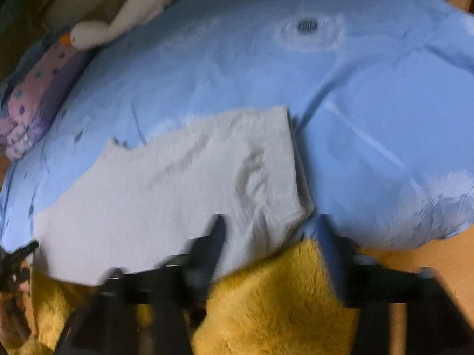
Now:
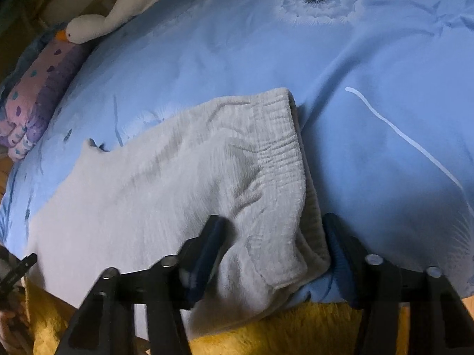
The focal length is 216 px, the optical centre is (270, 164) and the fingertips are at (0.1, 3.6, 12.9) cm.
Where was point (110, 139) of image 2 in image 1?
[133, 139]
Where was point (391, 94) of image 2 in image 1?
[361, 110]
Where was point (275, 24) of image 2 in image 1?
[274, 51]
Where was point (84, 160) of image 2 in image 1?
[107, 156]
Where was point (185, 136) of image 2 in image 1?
[211, 135]
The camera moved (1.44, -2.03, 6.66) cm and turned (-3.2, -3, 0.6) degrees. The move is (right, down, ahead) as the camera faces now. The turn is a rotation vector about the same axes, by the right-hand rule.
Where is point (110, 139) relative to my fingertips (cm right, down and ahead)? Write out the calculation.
Match in image 1: (133, 139)
Lens distortion: too large to triangulate
Estimated depth: about 24.4 cm
Right of the camera: about -22.5 cm
Down from the camera: about -3.5 cm
From the fingertips = (right, down, depth) - fingertips = (-22.5, -3.5, 24.4) - (0.1, 3.6, 12.9) = (-22.6, -7.1, 11.5) cm
Between the fingers? no
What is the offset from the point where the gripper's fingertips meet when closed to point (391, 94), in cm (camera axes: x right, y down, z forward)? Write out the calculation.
Match in image 1: (361, 110)
Lens distortion: too large to triangulate
Estimated depth: about 14.1 cm
Right of the camera: about 9.3 cm
Down from the camera: about -5.3 cm
From the fingertips = (right, down, depth) - fingertips = (9.3, -5.3, 14.1) - (0.1, 3.6, 12.9) = (9.2, -8.9, 1.2) cm
Between the fingers? no
